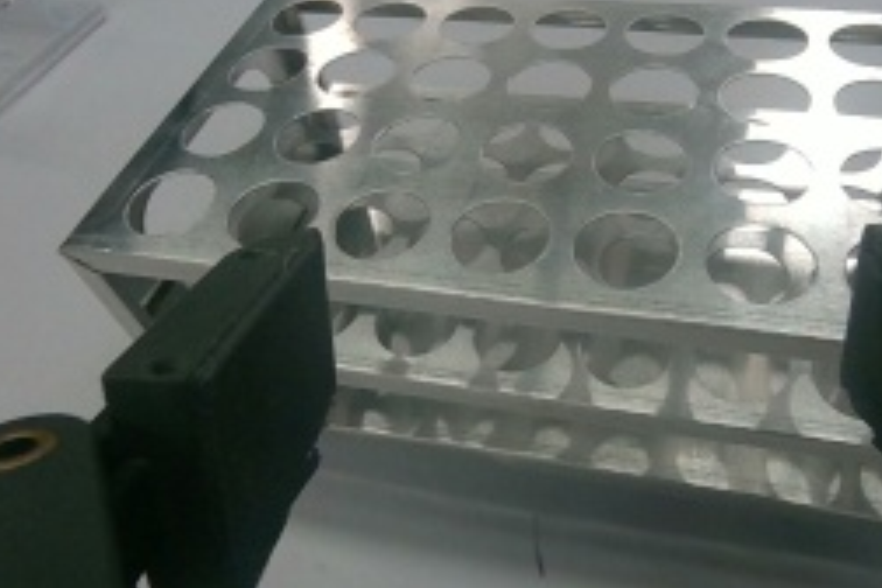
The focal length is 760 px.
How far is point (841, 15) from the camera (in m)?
0.180
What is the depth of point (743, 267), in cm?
13.5
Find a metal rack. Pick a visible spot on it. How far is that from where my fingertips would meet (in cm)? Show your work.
Where the fingertips would meet: at (594, 327), depth ≈ 11.2 cm
Metal rack: at (705, 145), depth ≈ 15.1 cm
Ahead = object depth - fingertip depth = 15.1 - 11.2 = 3.9 cm
Right of the fingertips ≈ 2.5 cm
Down from the fingertips ≈ -3.4 cm
Distance = √(ahead² + right² + down²) = √(3.9² + 2.5² + (-3.4)²) = 5.7 cm
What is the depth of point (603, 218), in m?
0.141
